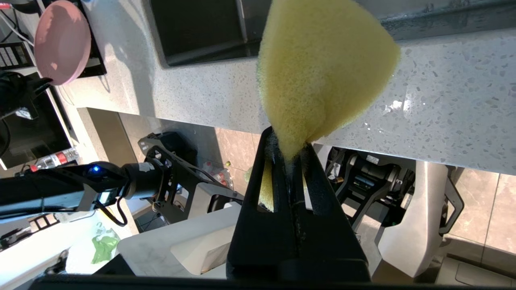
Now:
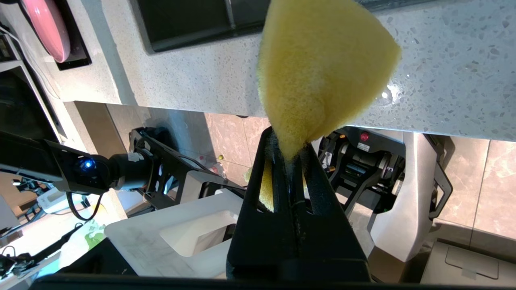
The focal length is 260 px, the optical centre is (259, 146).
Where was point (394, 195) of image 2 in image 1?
[403, 209]
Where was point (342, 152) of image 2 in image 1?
[351, 163]
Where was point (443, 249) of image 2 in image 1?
[453, 265]
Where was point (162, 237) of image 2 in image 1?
[172, 253]
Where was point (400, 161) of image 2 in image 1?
[410, 174]
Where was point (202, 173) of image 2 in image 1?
[212, 185]
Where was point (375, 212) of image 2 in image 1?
[383, 225]
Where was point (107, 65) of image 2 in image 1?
[121, 76]
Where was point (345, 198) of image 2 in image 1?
[353, 210]
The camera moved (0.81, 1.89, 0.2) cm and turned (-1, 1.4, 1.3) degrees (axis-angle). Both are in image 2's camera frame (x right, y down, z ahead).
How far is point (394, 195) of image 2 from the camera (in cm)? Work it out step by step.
Same point in image 1: (403, 209)
Lens distortion: small
Without the rotation = (403, 209) rotated by (1, -1.4, -1.3) degrees = (396, 200)
Disparity in y = 200 - 195 = 5 px, too small to triangulate
Depth by eye: about 101.4 cm
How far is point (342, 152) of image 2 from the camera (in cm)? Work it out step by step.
Same point in image 1: (351, 163)
Lens distortion: small
Without the rotation = (351, 163) rotated by (1, -1.4, -1.3) degrees = (344, 156)
Disparity in y = 156 - 152 = 4 px, too small to triangulate
Depth by eye: about 106.8 cm
